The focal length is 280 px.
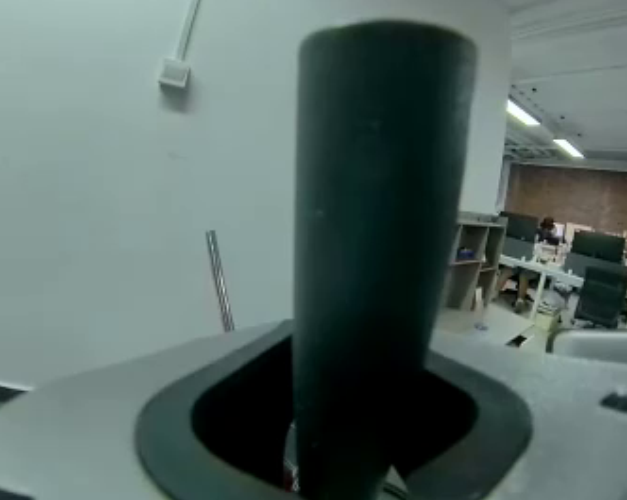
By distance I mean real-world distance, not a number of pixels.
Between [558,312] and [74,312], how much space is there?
4.542 m

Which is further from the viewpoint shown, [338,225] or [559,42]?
[559,42]

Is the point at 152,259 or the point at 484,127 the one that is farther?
the point at 484,127

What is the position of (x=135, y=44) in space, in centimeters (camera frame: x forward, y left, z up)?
(68.7, 59.7, 63.2)

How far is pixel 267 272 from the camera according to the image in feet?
3.741

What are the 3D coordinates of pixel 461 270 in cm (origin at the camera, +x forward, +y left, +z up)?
(156.9, -86.1, -14.6)

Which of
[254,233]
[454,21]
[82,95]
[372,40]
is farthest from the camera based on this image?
[454,21]

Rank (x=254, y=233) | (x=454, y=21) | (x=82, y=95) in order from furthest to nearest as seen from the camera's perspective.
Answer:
1. (x=454, y=21)
2. (x=254, y=233)
3. (x=82, y=95)

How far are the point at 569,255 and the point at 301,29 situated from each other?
3656 mm

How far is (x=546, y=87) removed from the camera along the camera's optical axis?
2.294m

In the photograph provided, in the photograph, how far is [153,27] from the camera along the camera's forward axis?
69.0 cm

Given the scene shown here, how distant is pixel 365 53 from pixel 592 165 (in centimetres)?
644.2

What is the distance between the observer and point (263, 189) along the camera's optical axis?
3.404ft

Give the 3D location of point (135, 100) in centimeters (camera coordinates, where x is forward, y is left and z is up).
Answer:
(75.3, 58.6, 45.2)

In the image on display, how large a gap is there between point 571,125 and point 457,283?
383.3cm

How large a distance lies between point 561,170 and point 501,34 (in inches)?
182.10

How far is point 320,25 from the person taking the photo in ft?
3.014

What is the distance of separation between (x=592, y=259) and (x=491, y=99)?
240.5 centimetres

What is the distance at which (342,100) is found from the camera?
0.157 ft

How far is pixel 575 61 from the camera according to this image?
1638 millimetres

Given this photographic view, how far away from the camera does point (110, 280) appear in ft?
2.900

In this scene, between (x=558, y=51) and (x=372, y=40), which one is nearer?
(x=372, y=40)

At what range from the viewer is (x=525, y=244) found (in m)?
3.103
